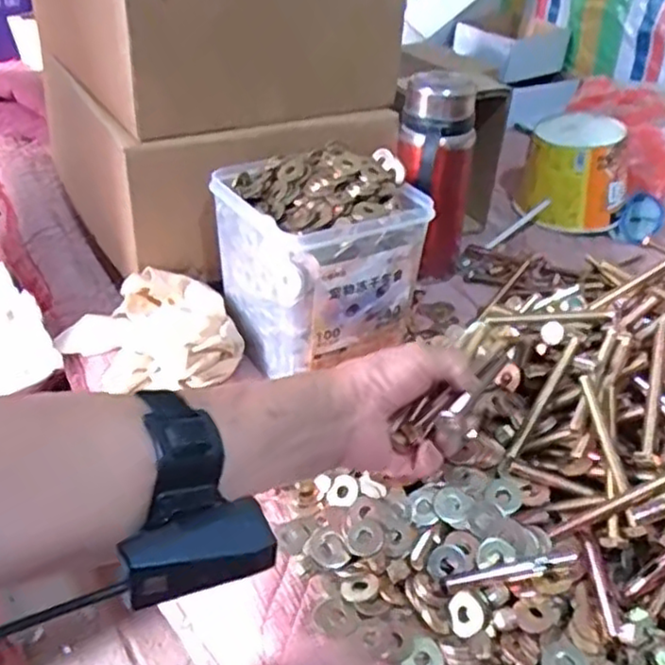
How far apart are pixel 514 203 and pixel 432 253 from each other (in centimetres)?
23.5

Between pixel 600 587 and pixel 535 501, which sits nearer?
pixel 600 587

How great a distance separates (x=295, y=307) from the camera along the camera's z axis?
1.813ft

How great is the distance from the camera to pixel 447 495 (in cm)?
47.6

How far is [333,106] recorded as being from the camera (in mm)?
679

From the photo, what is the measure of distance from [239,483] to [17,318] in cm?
116.9

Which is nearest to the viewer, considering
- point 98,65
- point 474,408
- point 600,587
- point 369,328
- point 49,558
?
point 49,558

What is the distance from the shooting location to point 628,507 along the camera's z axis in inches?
17.11

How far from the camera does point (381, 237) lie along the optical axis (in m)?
0.549

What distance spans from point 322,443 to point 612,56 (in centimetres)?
97.4

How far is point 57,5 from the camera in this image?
2.456 ft

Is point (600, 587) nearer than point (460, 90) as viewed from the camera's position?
Yes

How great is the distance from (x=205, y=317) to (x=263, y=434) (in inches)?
9.75

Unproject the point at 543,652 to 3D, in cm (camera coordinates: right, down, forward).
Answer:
(12.2, 18.4, 40.1)

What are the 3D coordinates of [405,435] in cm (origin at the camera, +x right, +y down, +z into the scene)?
(4.8, 6.8, 45.9)

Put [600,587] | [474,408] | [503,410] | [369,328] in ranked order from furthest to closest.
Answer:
[369,328]
[503,410]
[474,408]
[600,587]

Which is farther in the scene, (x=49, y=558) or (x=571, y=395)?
(x=571, y=395)

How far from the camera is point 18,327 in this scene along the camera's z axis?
141.5 cm

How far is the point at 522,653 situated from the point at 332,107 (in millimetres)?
503

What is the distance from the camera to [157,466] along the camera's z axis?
13.12 inches

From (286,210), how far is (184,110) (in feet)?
0.426

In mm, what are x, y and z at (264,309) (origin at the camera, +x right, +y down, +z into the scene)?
(-58, -19, 584)

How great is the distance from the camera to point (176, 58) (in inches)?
22.16
